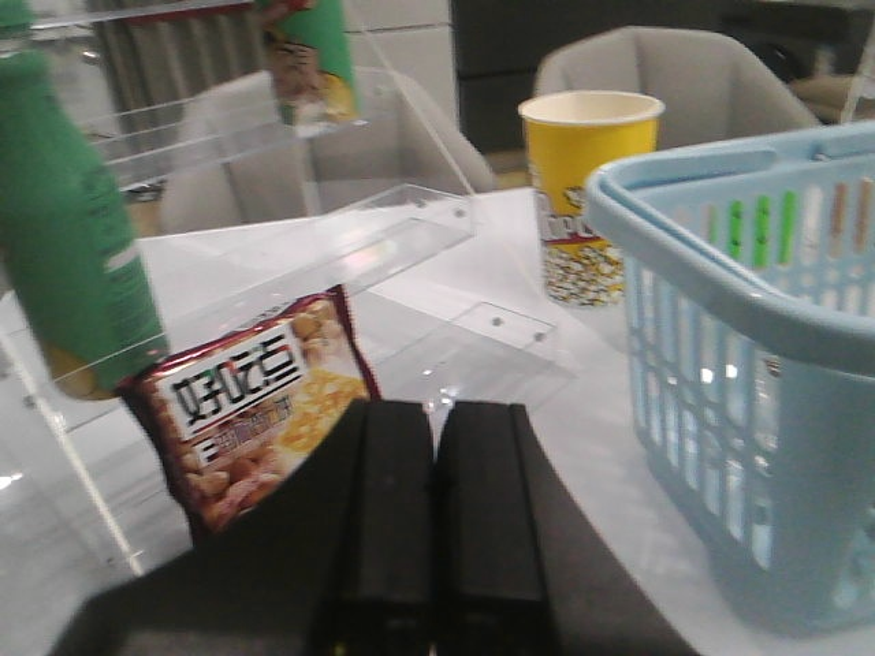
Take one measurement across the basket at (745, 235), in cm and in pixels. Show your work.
Actual size ≈ 26.3 cm
Edges: (730, 141), (730, 600)
Size in the image = 600 - 141 = 459 px
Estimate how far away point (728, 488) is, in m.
0.33
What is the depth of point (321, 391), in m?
0.40
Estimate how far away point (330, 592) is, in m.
0.07
